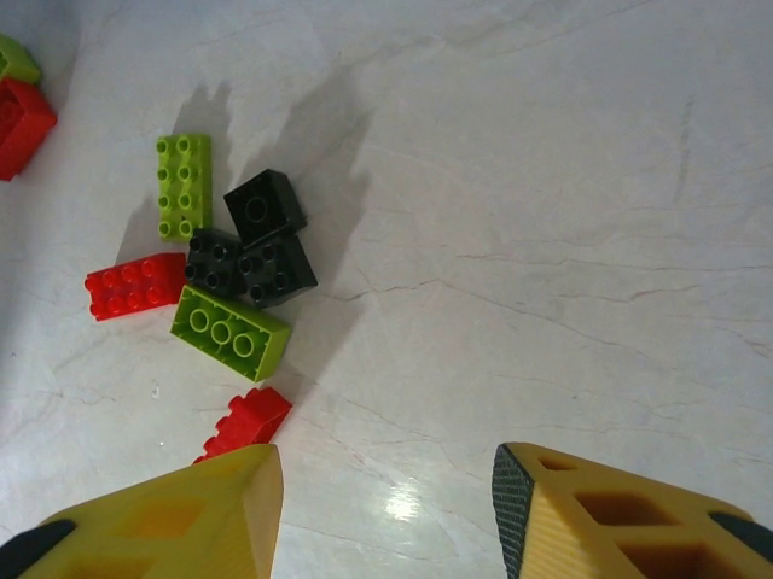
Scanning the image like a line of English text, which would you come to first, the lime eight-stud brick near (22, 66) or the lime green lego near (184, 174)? the lime eight-stud brick
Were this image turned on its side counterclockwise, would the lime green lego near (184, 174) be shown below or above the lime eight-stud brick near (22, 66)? above
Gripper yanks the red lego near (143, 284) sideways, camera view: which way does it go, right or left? right
